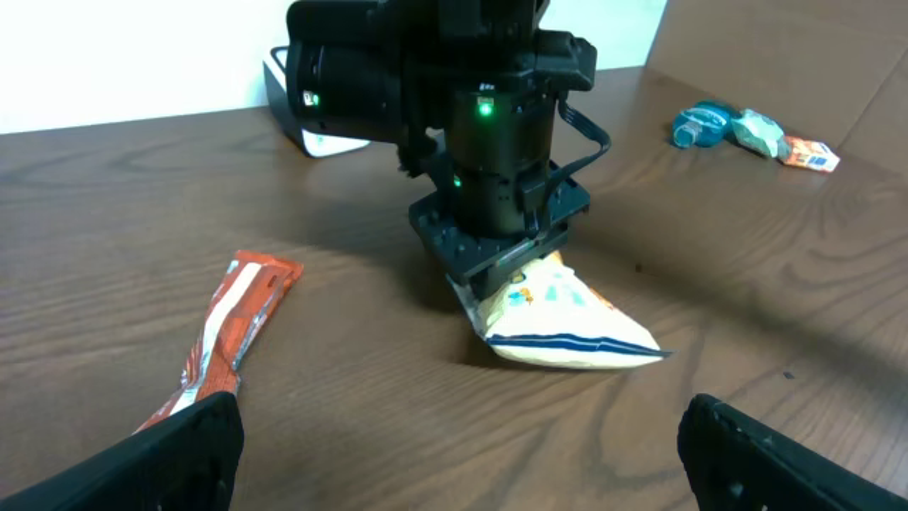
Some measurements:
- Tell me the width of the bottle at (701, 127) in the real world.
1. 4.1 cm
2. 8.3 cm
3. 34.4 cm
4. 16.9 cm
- 2
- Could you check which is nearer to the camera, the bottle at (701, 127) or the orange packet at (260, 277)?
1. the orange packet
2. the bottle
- 1
